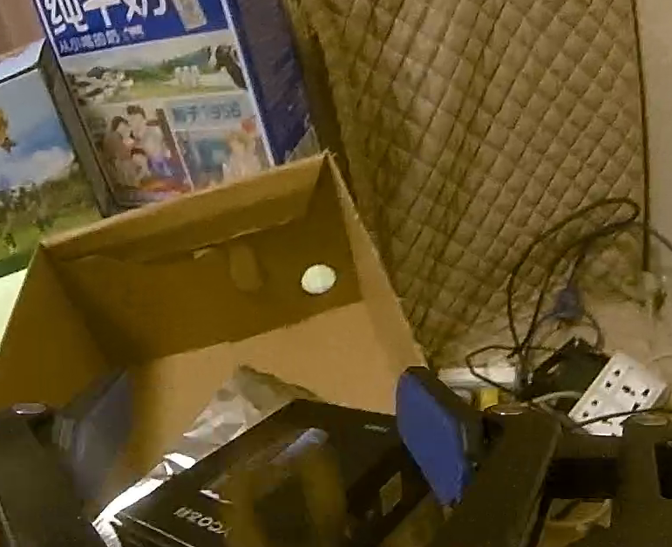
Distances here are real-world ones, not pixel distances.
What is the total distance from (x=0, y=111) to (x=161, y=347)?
0.29 metres

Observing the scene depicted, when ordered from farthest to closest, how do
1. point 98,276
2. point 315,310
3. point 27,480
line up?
point 315,310
point 98,276
point 27,480

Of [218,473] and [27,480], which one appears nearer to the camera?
[27,480]

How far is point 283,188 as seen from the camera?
0.43m

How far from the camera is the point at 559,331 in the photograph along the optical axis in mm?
846

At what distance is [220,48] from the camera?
539mm

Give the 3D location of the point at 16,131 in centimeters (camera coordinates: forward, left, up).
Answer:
(56.7, 30.9, 13.5)

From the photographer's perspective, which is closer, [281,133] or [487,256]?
[281,133]

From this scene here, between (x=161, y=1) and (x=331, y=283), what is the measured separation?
0.29 meters

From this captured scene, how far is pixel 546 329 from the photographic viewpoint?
0.85m

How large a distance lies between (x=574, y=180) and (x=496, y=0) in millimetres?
257

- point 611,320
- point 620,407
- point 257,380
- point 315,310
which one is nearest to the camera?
point 257,380

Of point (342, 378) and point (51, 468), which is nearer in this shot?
point (51, 468)

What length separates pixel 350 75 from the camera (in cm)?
67.2

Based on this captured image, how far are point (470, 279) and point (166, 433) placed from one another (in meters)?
0.49

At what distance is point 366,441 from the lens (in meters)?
0.30

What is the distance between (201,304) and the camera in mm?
473

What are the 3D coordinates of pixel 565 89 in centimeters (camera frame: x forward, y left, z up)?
(73.9, -28.3, 21.8)

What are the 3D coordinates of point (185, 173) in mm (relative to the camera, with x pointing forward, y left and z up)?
(644, 152, 101)

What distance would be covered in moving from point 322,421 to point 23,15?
1.44 meters

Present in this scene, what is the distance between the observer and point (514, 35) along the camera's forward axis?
696 millimetres

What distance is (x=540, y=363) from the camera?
808 mm

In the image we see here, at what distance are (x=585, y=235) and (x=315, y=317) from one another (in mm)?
499
